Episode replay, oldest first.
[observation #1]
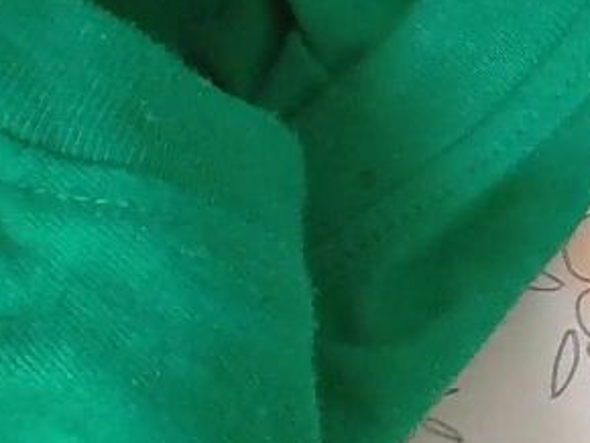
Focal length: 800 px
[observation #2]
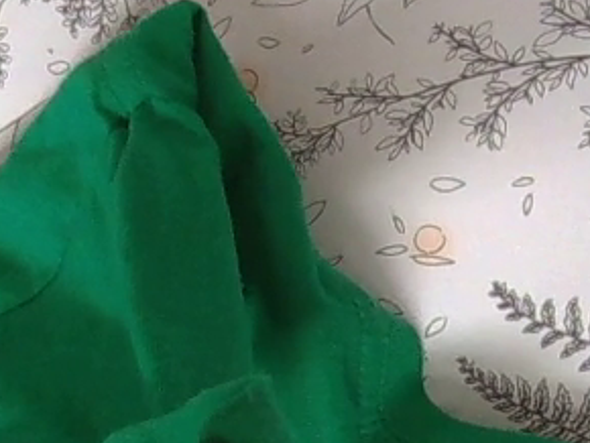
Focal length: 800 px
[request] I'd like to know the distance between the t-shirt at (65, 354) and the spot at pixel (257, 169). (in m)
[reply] The spot at pixel (257, 169) lies at a distance from the t-shirt at (65, 354) of about 0.071 metres.
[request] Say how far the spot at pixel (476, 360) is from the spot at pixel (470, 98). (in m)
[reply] The Euclidean distance from the spot at pixel (476, 360) to the spot at pixel (470, 98) measures 0.065 metres.
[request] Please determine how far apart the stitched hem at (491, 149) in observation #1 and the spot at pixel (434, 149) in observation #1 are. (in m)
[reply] A straight line from the stitched hem at (491, 149) in observation #1 to the spot at pixel (434, 149) in observation #1 would be 0.008 metres long.
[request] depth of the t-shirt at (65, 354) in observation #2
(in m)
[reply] The depth of the t-shirt at (65, 354) in observation #2 is 0.206 metres.
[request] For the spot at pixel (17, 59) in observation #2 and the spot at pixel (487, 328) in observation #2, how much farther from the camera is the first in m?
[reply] The depth of the spot at pixel (17, 59) in observation #2 exceeds that of the spot at pixel (487, 328) in observation #2 by 0.044 metres.
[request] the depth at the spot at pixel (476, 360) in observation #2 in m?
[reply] From the lens, the spot at pixel (476, 360) in observation #2 is about 0.192 metres away.
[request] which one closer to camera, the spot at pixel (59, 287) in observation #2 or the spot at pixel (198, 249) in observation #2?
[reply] Depth-wise, of the spot at pixel (59, 287) in observation #2 and the spot at pixel (198, 249) in observation #2, the nearer is the spot at pixel (198, 249) in observation #2.
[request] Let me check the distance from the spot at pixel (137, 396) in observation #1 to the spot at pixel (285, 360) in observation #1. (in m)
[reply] Taking depth into account, the spot at pixel (137, 396) in observation #1 and the spot at pixel (285, 360) in observation #1 are 0.017 metres apart.
